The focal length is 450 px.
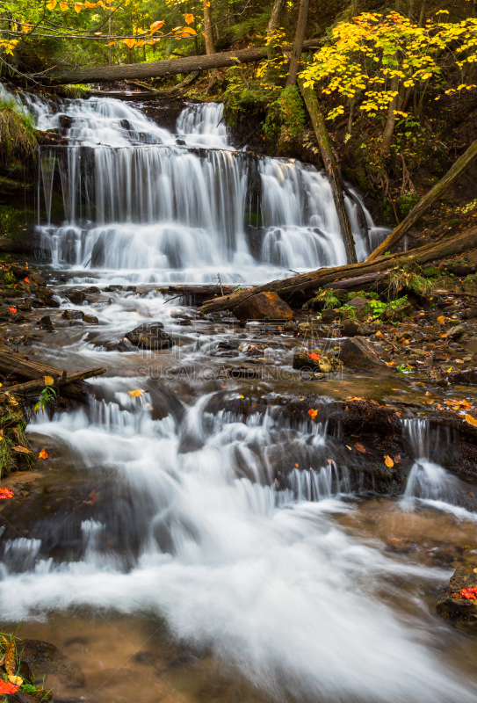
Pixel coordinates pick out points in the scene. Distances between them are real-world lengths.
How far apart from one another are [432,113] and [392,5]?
331cm

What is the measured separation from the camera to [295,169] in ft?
45.0

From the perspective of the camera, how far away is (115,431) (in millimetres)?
4801

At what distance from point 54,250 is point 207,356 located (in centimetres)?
661

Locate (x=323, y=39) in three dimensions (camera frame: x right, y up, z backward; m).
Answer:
(2.47, 9.05, -13.09)

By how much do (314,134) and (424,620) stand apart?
1417 centimetres

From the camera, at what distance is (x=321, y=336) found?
24.1 feet

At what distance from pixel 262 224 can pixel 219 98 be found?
7898 millimetres

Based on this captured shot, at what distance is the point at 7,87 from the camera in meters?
13.6

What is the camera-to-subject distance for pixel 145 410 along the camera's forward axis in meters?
4.98

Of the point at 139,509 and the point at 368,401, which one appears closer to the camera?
the point at 139,509

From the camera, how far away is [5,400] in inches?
160

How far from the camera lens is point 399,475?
4.21 m

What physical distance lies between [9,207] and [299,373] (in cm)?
901

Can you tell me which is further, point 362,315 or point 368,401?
point 362,315

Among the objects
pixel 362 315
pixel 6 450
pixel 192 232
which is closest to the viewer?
pixel 6 450

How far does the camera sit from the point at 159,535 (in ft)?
12.2

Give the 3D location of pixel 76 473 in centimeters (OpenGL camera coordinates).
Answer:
(-139, -105, -388)

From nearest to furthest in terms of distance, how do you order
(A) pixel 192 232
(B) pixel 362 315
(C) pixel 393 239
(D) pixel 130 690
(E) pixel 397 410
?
(D) pixel 130 690 → (E) pixel 397 410 → (B) pixel 362 315 → (C) pixel 393 239 → (A) pixel 192 232

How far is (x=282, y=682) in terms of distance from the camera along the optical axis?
2557 millimetres

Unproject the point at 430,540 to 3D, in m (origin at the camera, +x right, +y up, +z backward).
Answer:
(1.51, -1.49, -3.55)

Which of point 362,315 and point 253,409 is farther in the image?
point 362,315

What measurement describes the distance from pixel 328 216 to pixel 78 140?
744cm
